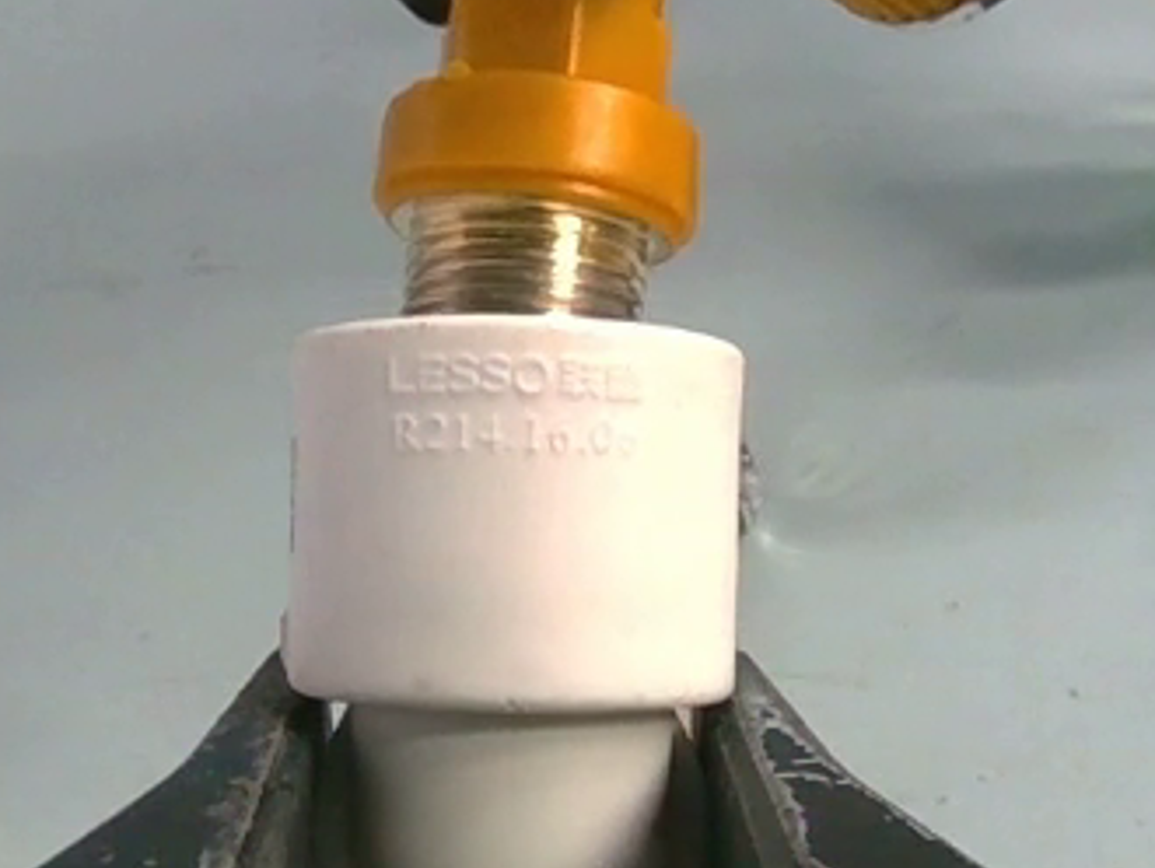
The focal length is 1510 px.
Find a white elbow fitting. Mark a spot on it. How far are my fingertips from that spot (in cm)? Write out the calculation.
Where the fingertips would meet: pixel (525, 679), depth ≈ 14.9 cm
White elbow fitting: pixel (512, 442), depth ≈ 11.0 cm
Ahead = object depth - fingertip depth = 11.0 - 14.9 = -3.9 cm
Right of the fingertips ≈ 0.0 cm
Down from the fingertips ≈ -2.2 cm
Straight-line distance = sqrt(ahead^2 + right^2 + down^2) = sqrt((-3.9)^2 + 0.0^2 + (-2.2)^2) = 4.5 cm
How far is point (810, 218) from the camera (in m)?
0.579
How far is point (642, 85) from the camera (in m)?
0.119
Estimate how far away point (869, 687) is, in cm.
45.1
